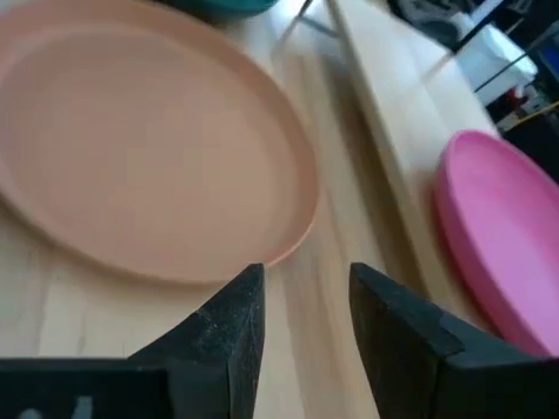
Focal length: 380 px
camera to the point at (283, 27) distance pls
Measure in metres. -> 0.367 metres
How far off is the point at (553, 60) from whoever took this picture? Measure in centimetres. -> 307.6 centimetres
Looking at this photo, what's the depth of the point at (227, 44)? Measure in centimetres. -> 26.9 centimetres
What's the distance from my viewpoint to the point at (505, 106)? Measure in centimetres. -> 264.8 centimetres
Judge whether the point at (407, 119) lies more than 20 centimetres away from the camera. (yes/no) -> Yes
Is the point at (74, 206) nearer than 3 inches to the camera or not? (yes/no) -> No
